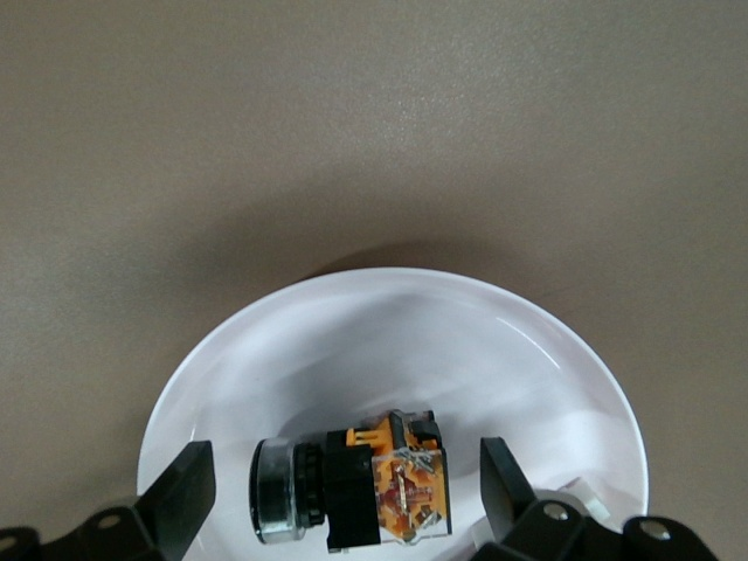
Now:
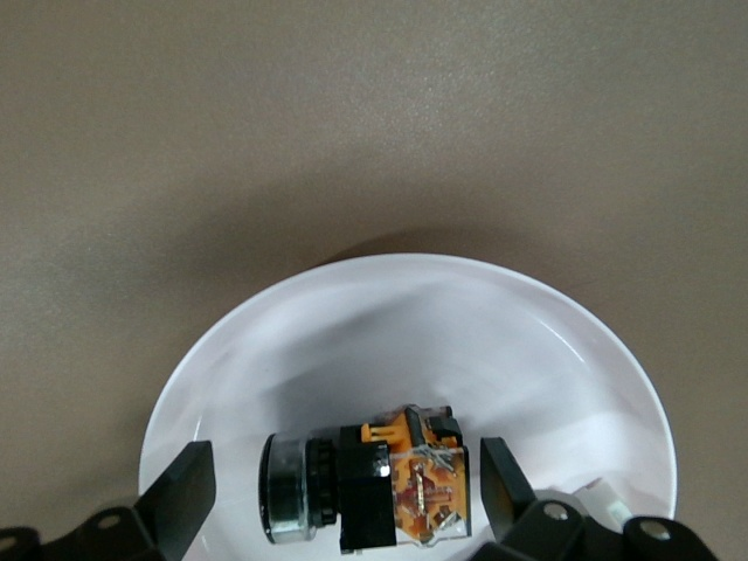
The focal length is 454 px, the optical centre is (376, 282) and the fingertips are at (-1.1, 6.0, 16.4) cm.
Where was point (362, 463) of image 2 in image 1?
[347, 465]
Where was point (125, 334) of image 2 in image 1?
[123, 347]
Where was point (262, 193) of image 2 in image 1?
[249, 212]
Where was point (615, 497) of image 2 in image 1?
[593, 495]
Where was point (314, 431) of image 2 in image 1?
[303, 436]
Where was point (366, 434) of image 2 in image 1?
[351, 438]
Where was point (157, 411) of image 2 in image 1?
[153, 420]
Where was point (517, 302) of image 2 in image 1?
[494, 312]
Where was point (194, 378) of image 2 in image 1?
[188, 387]
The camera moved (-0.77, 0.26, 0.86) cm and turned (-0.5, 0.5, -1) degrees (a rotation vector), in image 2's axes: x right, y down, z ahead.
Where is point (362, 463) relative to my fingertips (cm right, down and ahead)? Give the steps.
Same point in image 1: (347, 465)
Lens distortion: small
With the camera's turn undone = (347, 465) rotated by (0.5, -0.5, 1) degrees = (340, 460)
Shift in x = 340 − 362 = -22 px
Pixels from centre = 340 − 376 = -36 px
Depth = (focal length × move right − pixels from centre × move ahead) ÷ shift = (454 × (-0.77) − (-36) × 0.86) ÷ (-22) = (-349.58 − (-30.96)) ÷ (-22) = -318.62 ÷ (-22) = 14.5 cm
Right of the camera = (x − centre x) × depth ÷ focal length = (362 − 376) × 14.5 ÷ 454 = -0.4 cm
Down from the camera = (y − centre y) × depth ÷ focal length = (463 − 282) × 14.5 ÷ 454 = 5.8 cm
Offset = (right, down, depth) − fingertips = (-0.4, 5.8, 14.5) − (-1.1, 6.0, 16.4) = (0.7, -0.2, -1.9) cm
Would the fingertips close on that exact spot? yes
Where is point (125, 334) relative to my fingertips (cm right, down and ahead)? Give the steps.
Same point in image 1: (123, 347)
Lens distortion: small
With the camera's turn undone = (123, 347) rotated by (0.5, -0.5, 1) degrees = (117, 339)
Shift in x = 117 − 125 = -8 px, too small to triangulate
Estimated depth ≈ 16.2 cm
Right of the camera = (x − centre x) × depth ÷ focal length = (125 − 376) × 16.2 ÷ 454 = -9.0 cm
Down from the camera = (y − centre y) × depth ÷ focal length = (334 − 282) × 16.2 ÷ 454 = 1.9 cm
Offset = (right, down, depth) − fingertips = (-9.0, 1.9, 16.2) − (-1.1, 6.0, 16.4) = (-7.9, -4.1, -0.2) cm
Would the fingertips close on that exact spot? no
